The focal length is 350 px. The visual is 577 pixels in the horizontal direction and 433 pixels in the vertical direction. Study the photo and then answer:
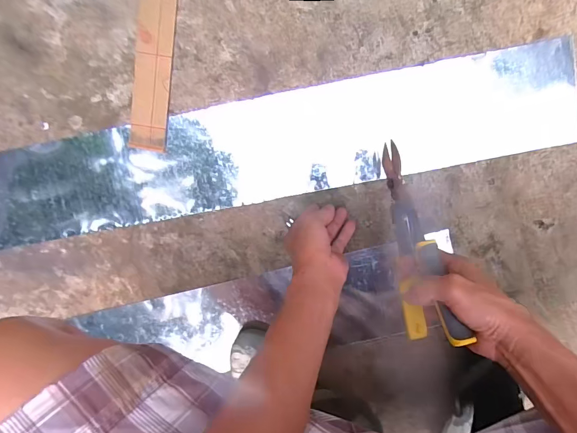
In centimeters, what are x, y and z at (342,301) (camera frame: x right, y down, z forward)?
(11.1, 17.1, 70.0)

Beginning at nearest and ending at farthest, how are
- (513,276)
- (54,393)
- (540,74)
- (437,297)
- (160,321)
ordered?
(54,393) → (437,297) → (540,74) → (513,276) → (160,321)

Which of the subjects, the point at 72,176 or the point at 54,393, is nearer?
the point at 54,393

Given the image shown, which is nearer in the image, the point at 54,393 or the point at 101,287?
the point at 54,393

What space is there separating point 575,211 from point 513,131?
14.8cm

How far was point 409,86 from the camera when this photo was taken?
18.55 inches

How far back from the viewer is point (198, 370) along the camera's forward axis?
1.053 feet

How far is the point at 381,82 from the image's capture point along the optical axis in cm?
47.8

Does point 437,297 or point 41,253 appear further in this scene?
point 41,253

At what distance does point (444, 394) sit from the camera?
51.6cm

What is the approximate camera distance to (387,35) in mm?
467

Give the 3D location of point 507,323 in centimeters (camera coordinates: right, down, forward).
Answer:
(18.7, 9.1, 28.8)

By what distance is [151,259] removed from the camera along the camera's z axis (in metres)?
0.55

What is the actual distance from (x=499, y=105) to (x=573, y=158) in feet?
0.43

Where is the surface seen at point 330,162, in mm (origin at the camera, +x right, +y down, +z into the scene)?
(62, -78, 505)

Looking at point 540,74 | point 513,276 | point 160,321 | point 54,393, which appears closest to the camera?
point 54,393

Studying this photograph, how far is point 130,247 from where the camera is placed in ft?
1.82

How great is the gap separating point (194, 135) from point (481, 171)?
415 millimetres

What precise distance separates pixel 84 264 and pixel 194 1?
421 millimetres

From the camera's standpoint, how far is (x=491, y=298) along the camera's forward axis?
29.6 cm

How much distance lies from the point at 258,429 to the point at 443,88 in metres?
0.46

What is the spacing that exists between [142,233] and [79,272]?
0.12 m

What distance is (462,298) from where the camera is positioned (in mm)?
303
